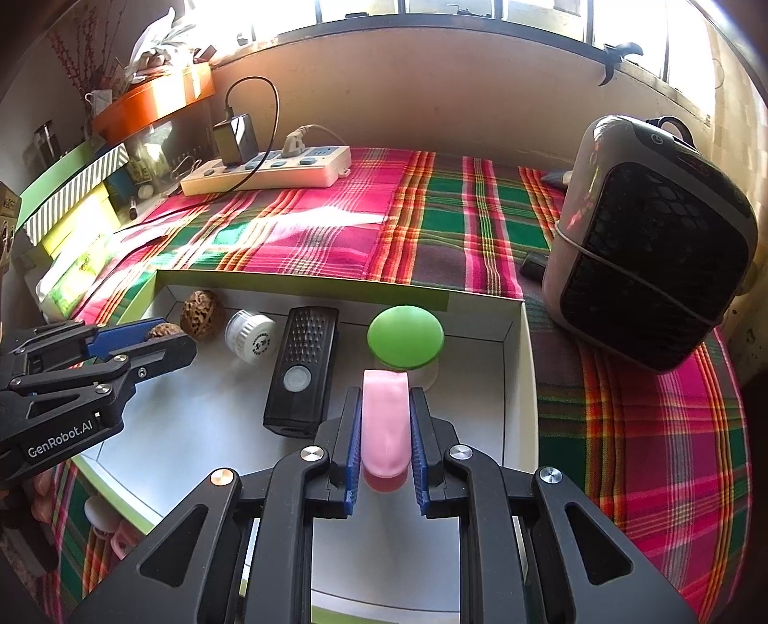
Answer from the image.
Q1. Which way along the image's horizontal axis does the small heater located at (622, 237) need to go to meet the green knob? Choose left or right.
(a) right
(b) left
A1. b

Q2. Is the green knob under 20 mm across?
(a) No
(b) Yes
A2. a

Q3. From the viewpoint of the camera, is the small heater to the right or left of the pink clip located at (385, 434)?
(a) right
(b) left
A3. a

Q4. In the camera image, is the green knob up or down from the small heater?
(a) down
(b) up
A4. a

Q5. Image-space vertical direction needed to move the pink clip onto the small heater: up or down?
(a) up
(b) down
A5. a

